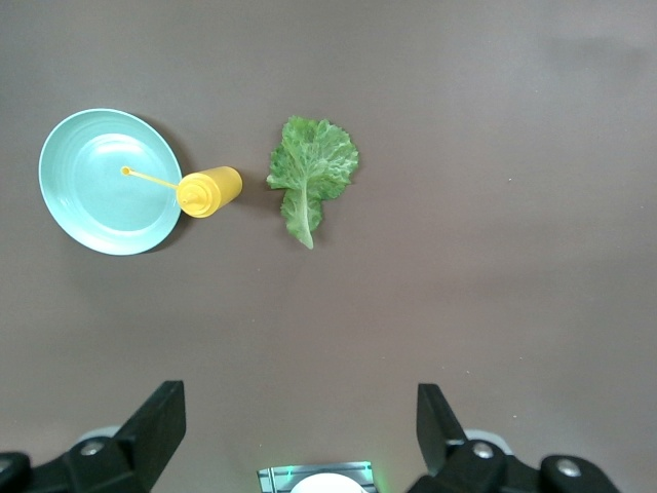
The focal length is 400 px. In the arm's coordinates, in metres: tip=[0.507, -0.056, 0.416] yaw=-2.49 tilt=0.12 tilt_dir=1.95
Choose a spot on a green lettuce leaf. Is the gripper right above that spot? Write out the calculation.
Green lettuce leaf: at (313, 164)
Spot straight below the gripper: (329, 223)
Gap right in the picture ≈ -0.019 m
Gap up in the picture ≈ 0.085 m
Picture right, in the arm's axes = (cos(yaw), sin(yaw)) = (cos(-2.49), sin(-2.49)) = (-0.795, -0.606)
Picture up, in the arm's axes = (-sin(yaw), cos(yaw)) = (0.606, -0.795)
Move = gap right × picture right + gap up × picture up = -0.019 × (-0.795, -0.606) + 0.085 × (0.606, -0.795) = (0.067, -0.056) m
New position = tip + move = (0.507, -0.056) + (0.067, -0.056) = (0.574, -0.112) m
Distance to move = √(0.067² + (-0.056)²) = 0.087 m
Lined up (within 0.02 m)? 0.087 ≥ 0.02, so no
